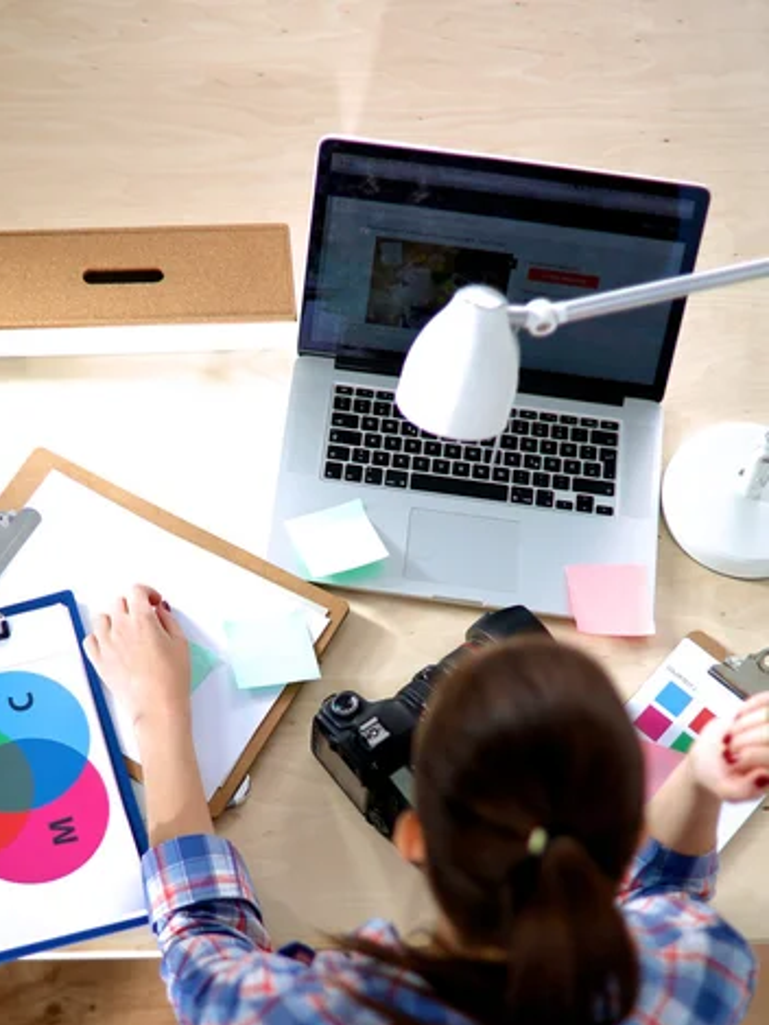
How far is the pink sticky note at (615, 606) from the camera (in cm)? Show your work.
Endpoints: (568, 601), (652, 601)
Physical span ≈ 7.6 cm
Span in the image = 652 − 568 = 84 px
Focal length ≈ 1310 px
Distance from the camera = focal length × physical span ÷ span in the image = 1310 × 7.6 ÷ 84 = 118.5 cm
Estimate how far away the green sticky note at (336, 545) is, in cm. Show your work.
Endpoints: (295, 555), (374, 526)
Physical span ≈ 7.6 cm
Span in the image = √((374 − 295)² + (555 − 526)²) = 84 px
Distance from the camera = focal length × physical span ÷ span in the image = 1310 × 7.6 ÷ 84 = 118.5 cm
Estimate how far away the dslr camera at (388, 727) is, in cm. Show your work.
Endpoints: (524, 606), (364, 818)
Physical span ≈ 21.5 cm
Span in the image = √((524 − 364)² + (818 − 606)²) = 266 px
Distance from the camera = focal length × physical span ÷ span in the image = 1310 × 21.5 ÷ 266 = 105.9 cm
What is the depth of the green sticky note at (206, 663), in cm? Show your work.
Endpoints: (190, 642), (193, 692)
Physical span ≈ 4.3 cm
Span in the image = √((193 − 190)² + (692 − 642)²) = 50 px
Distance from the camera = focal length × physical span ÷ span in the image = 1310 × 4.3 ÷ 50 = 112.7 cm
